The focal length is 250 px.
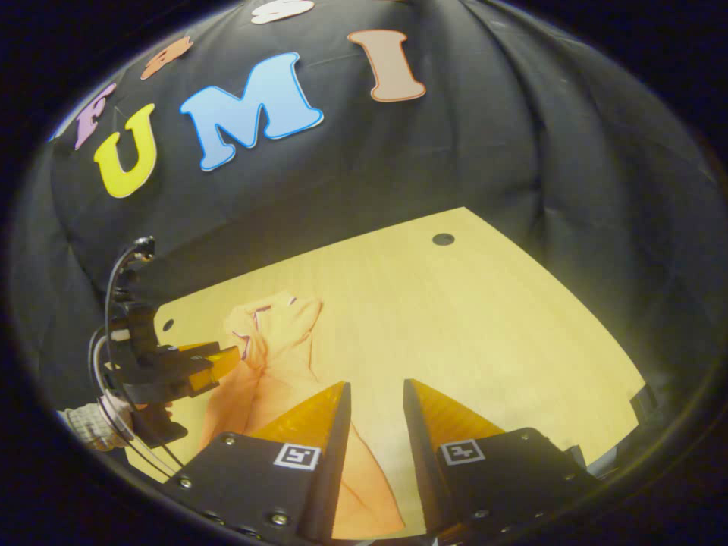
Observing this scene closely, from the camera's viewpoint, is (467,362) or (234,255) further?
(234,255)

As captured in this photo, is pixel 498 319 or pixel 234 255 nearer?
pixel 498 319

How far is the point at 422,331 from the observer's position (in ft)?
1.11

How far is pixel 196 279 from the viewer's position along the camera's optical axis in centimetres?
68.4

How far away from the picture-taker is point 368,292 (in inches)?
17.87

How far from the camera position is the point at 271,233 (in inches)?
26.33

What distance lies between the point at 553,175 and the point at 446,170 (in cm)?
32.6

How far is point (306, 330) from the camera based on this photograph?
0.39 m

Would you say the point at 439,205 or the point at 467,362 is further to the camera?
the point at 439,205

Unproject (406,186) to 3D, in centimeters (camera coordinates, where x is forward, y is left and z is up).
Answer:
(66.0, -12.1, 28.9)

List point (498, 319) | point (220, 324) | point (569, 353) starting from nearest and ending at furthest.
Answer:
point (569, 353) → point (498, 319) → point (220, 324)

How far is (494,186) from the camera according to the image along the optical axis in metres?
0.61

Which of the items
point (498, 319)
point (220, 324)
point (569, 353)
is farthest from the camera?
point (220, 324)

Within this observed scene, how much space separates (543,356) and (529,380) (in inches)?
1.78

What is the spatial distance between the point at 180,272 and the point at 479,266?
0.88m

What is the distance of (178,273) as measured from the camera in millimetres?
656

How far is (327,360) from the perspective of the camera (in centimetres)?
33.5

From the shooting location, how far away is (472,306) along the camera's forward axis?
1.154 feet

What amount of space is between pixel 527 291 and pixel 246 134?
77.1 cm

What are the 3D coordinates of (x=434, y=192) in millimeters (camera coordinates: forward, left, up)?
(671, -209, 274)

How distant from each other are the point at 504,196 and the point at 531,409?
2.174 feet

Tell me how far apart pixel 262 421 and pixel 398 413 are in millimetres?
183

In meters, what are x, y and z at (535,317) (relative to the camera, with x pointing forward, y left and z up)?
(0.294, -0.257, -0.075)
